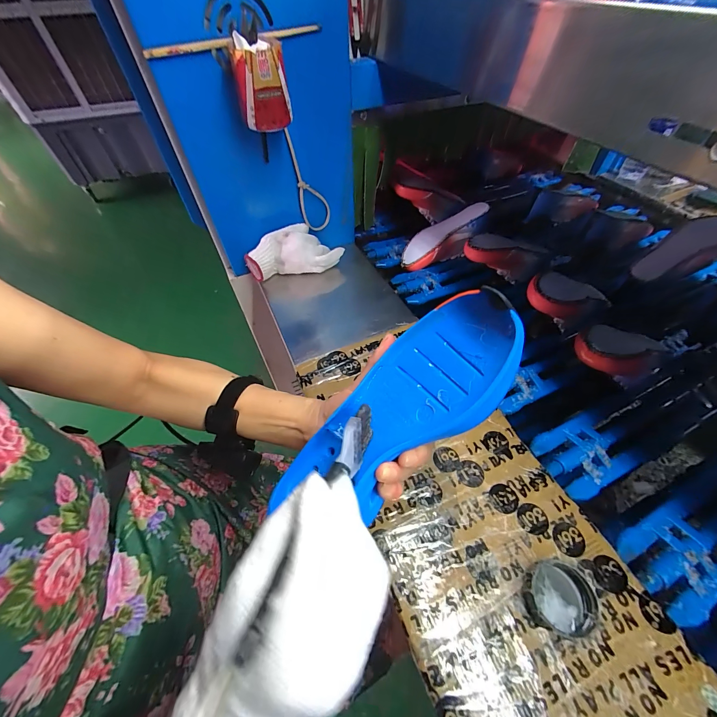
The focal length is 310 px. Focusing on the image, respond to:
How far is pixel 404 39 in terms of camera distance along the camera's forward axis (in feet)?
1.454

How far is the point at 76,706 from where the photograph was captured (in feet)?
0.723

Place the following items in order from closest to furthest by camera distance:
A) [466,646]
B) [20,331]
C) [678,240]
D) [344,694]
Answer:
[344,694], [20,331], [466,646], [678,240]

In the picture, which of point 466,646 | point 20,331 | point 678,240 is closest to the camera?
point 20,331

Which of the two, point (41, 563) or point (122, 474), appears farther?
point (122, 474)

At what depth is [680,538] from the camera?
1.243ft

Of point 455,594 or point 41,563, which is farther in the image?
point 455,594

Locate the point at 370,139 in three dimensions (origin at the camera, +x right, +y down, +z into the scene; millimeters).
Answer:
(23, -431, 608)

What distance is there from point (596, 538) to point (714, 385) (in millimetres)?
388

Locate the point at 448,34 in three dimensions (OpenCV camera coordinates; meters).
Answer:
(0.117, -0.420, 0.400)

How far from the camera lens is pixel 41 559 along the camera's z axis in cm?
16.7

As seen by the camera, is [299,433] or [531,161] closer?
[299,433]

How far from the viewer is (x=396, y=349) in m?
0.277

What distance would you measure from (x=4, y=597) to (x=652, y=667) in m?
0.496

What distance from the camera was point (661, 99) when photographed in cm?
21.9

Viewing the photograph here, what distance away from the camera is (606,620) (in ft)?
1.004

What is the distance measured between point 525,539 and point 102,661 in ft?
1.316

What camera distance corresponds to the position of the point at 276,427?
32.4 centimetres

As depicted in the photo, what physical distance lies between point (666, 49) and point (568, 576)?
45.5 cm

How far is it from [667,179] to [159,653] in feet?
4.546

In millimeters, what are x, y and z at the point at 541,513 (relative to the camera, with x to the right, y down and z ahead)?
(216, 182, 363)

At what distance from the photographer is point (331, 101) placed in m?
0.540

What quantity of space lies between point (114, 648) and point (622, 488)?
1171 millimetres
